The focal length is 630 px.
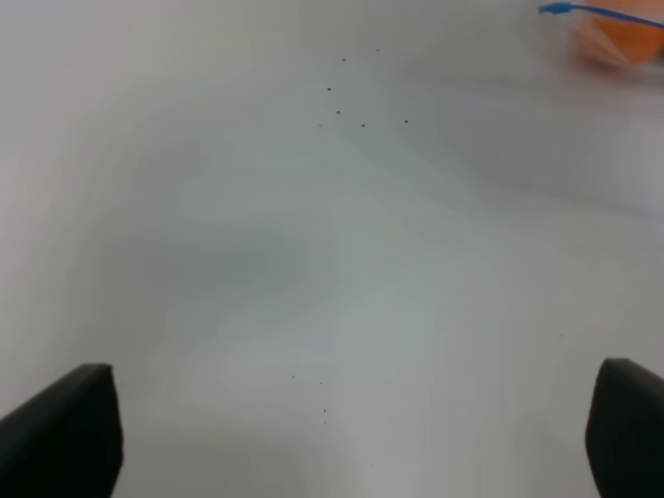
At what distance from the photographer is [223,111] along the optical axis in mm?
458

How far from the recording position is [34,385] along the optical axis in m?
0.327

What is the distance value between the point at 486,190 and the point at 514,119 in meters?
0.074

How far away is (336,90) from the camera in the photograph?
18.58 inches

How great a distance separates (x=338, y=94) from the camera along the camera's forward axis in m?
0.469

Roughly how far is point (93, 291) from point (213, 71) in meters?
0.209

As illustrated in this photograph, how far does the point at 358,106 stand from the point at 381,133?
3.4 cm

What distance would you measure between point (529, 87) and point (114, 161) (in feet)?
0.987

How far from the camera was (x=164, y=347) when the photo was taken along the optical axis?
339mm

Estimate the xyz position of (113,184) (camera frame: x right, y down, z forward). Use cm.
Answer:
(-14.3, -4.0, 41.6)

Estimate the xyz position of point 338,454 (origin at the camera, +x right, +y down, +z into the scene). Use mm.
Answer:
(3, 100, 300)

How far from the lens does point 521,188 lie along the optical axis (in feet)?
1.329

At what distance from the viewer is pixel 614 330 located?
33.5 centimetres

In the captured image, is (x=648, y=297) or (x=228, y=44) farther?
(x=228, y=44)

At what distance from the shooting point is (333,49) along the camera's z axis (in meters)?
0.506

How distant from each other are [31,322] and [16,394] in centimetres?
4.3

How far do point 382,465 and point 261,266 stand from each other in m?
0.133

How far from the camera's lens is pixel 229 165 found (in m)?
0.423

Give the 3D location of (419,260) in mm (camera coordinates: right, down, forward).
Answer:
(52, 9, 371)

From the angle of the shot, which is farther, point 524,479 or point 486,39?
point 486,39

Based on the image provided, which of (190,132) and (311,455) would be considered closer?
(311,455)
